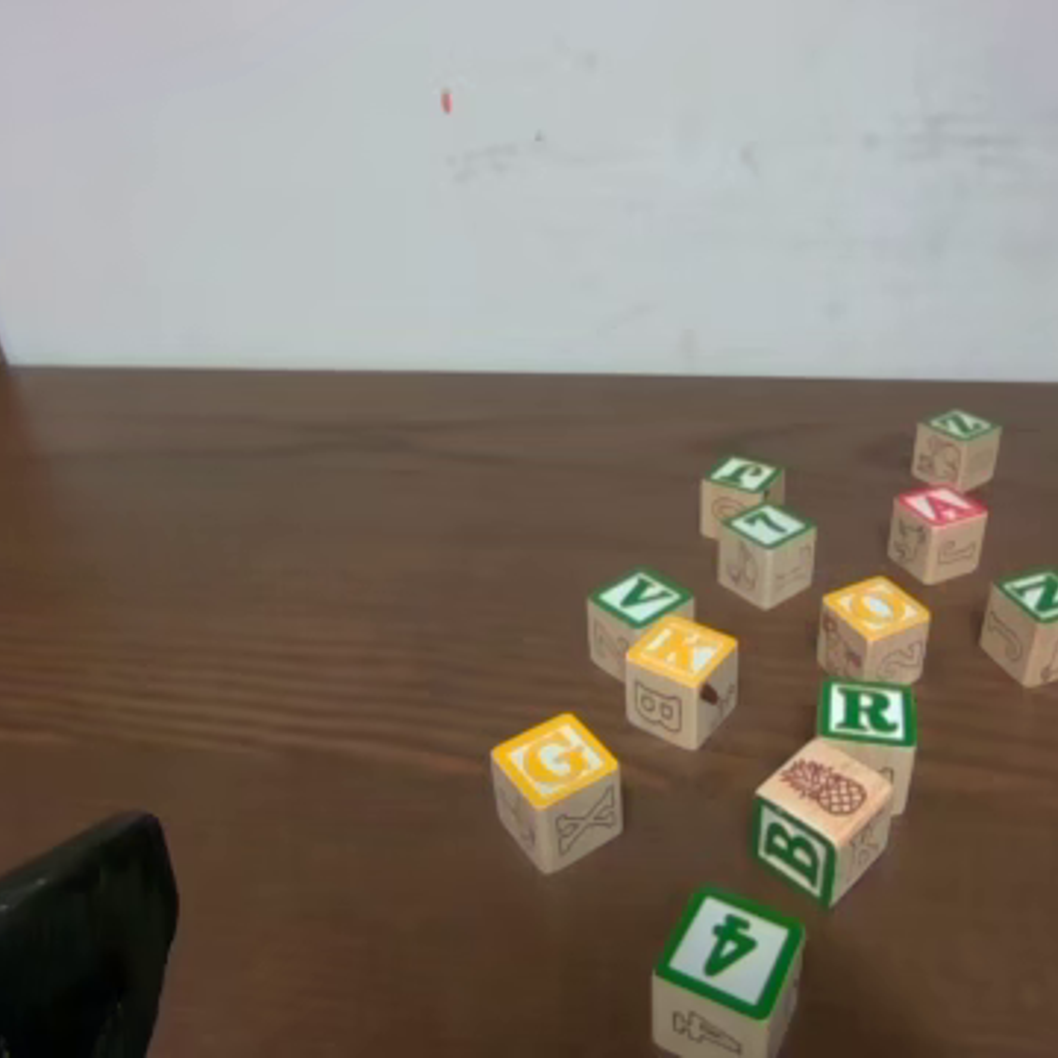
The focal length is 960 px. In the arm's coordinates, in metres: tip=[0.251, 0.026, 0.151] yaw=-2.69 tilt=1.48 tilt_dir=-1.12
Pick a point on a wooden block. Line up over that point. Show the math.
Wooden block: at (553, 765)
Going straight down, the gripper lands: below the picture
Gap right in the picture ≈ -0.024 m
Gap up in the picture ≈ 0.146 m
Picture right, in the arm's axes = (cos(yaw), sin(yaw)) = (cos(-2.69), sin(-2.69)) = (-0.900, -0.436)
Picture up, in the arm's axes = (-sin(yaw), cos(yaw)) = (0.436, -0.900)
Move = gap right · picture right + gap up · picture up = -0.024 · (-0.900, -0.436) + 0.146 · (0.436, -0.900) = (0.085, -0.121) m
Goal = tip + move = (0.251, 0.026) + (0.085, -0.121) = (0.336, -0.095) m
Length of the move = √(0.085² + (-0.121)²) = 0.148 m
Lined up already (within 0.02 m)? 0.148 ≥ 0.02, so no
